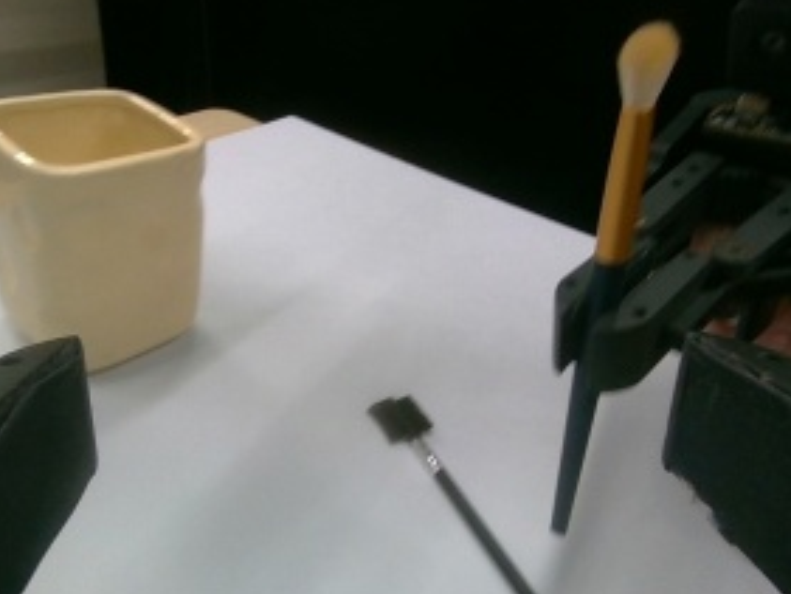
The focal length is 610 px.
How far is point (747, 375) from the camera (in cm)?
7.3
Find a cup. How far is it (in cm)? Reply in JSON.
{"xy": [125, 254], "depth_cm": 26.6}
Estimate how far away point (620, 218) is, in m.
0.136
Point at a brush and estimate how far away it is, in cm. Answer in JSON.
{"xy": [648, 57], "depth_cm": 11.2}
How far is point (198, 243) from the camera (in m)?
0.297
